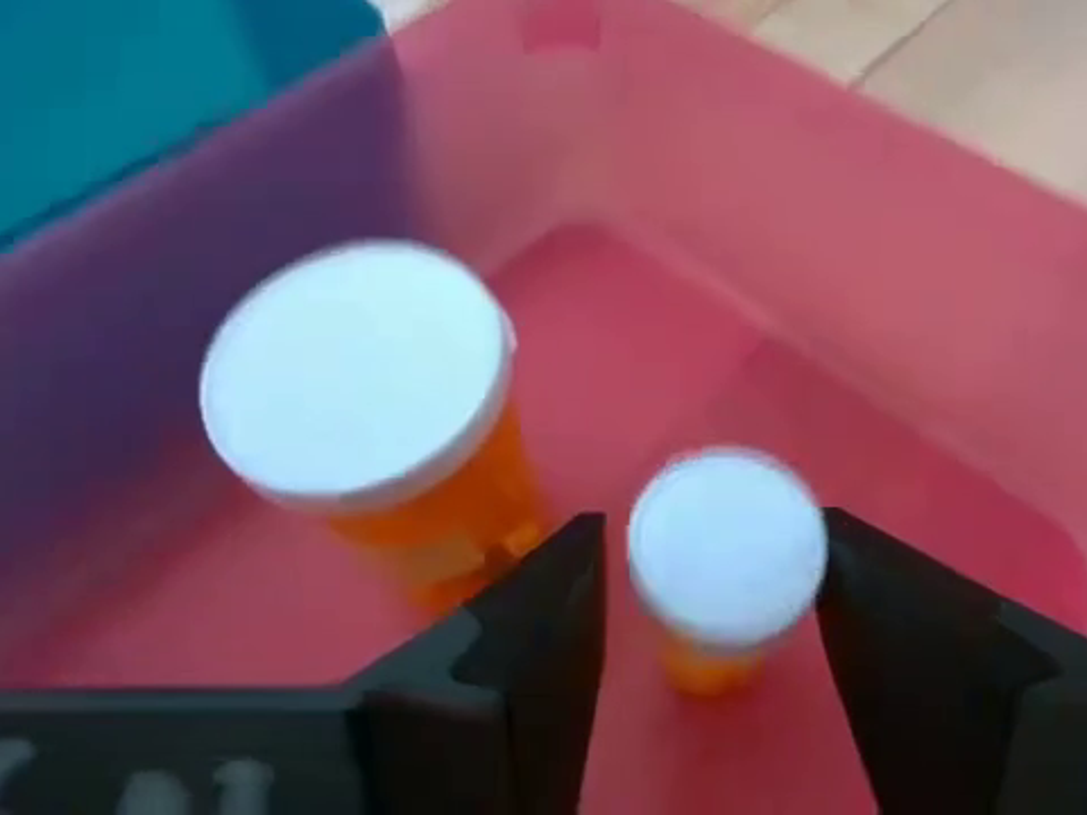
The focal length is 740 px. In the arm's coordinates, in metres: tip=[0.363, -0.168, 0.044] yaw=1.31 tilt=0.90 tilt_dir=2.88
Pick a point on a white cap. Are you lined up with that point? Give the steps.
White cap: pixel (728, 524)
Spot straight below the gripper: (704, 542)
Error right in the image ≈ 0.002 m
Error up in the image ≈ -0.003 m
Image right, in the arm's axes = (cos(yaw), sin(yaw)) = (cos(1.31), sin(1.31)) = (0.258, 0.966)
Image up, in the arm's axes = (-sin(yaw), cos(yaw)) = (-0.966, 0.258)
Move = error right × image right + error up × image up = 0.002 × (0.258, 0.966) + (-0.003) × (-0.966, 0.258) = (0.003, 0.001) m
New position = tip + move = (0.363, -0.168) + (0.003, 0.001) = (0.366, -0.167) m
Distance to move = √(0.003² + 0.001²) = 0.003 m
Lined up (within 0.02 m)? 0.003 < 0.02, so yes
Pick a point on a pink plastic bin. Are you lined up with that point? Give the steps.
Pink plastic bin: pixel (793, 286)
Spot straight below the gripper: (704, 542)
Error right in the image ≈ 0.030 m
Error up in the image ≈ 0.086 m
Image right, in the arm's axes = (cos(yaw), sin(yaw)) = (cos(1.31), sin(1.31)) = (0.258, 0.966)
Image up, in the arm's axes = (-sin(yaw), cos(yaw)) = (-0.966, 0.258)
Move = error right × image right + error up × image up = 0.030 × (0.258, 0.966) + 0.086 × (-0.966, 0.258) = (-0.075, 0.051) m
New position = tip + move = (0.363, -0.168) + (-0.075, 0.051) = (0.288, -0.117) m
Distance to move = √((-0.075)² + 0.051²) = 0.091 m
Lined up (within 0.02 m)? 0.091 ≥ 0.02, so no
